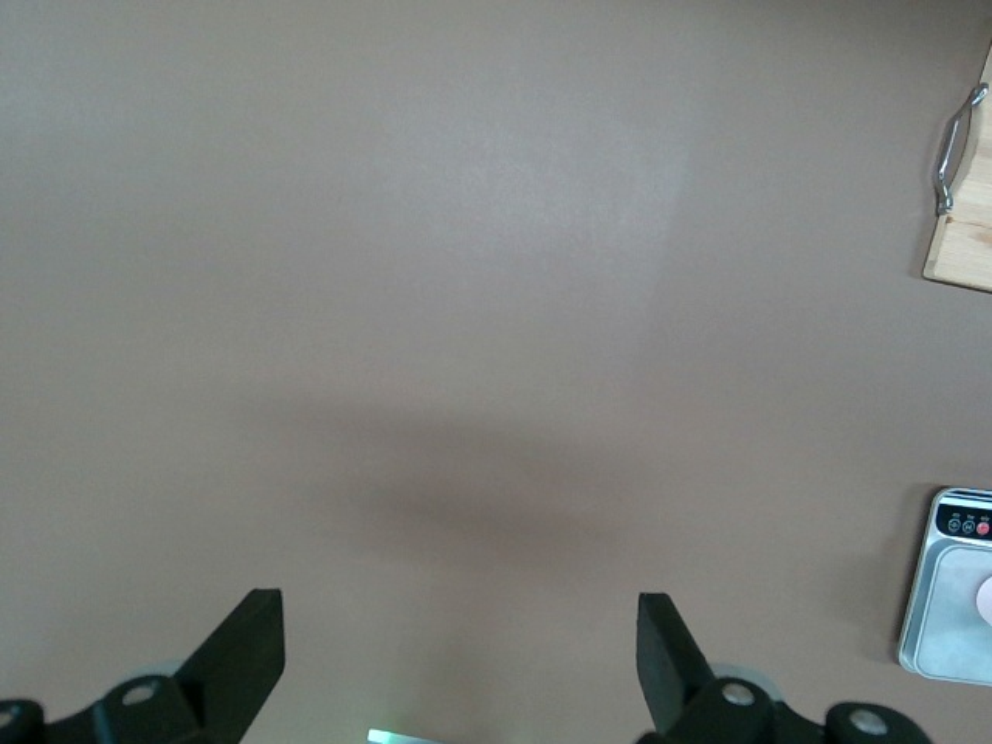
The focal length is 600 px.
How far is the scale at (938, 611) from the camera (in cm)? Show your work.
True size: about 19.7 cm
Edges: (944, 489), (944, 681)
Apparent size = 681 - 489 = 192 px
Depth = focal length * true size / apparent size = 600 * 19.7 / 192 = 61.6 cm
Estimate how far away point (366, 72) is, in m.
0.558
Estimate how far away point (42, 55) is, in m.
0.561
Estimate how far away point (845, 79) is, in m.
0.552
